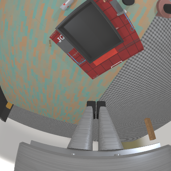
Going 20 centimetres along the direction the fingers point: short of the cap at x=128, y=2 still?
Answer: yes
How much reach is still needed along the approach axis to get level with the battery at x=66, y=4? Tell me briefly.
Answer: About 28.5 centimetres along the axis.
Could you work out how far sideways the hand needs to shift to line up with the battery at x=66, y=4? Tell me briefly.
Answer: Looks like 10.6 centimetres left.
Tell me if the cap at x=128, y=2 is further right than the fingers.
Answer: yes
